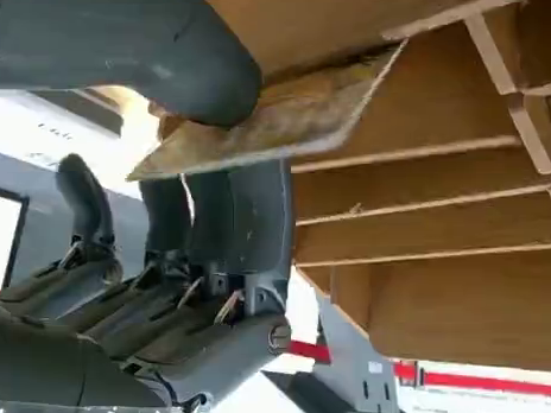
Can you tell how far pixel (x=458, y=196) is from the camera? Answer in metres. Somewhere near 0.140 metres.
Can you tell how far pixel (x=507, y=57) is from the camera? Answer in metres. Somewhere near 0.108 metres.
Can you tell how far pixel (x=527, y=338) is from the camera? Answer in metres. Somewhere near 0.186 metres.
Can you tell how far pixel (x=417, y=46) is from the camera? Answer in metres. Somewhere near 0.142 metres.
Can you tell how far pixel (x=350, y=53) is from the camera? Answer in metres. Somewhere near 0.119 metres.
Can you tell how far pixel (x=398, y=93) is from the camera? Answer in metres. Somewhere near 0.139 metres.
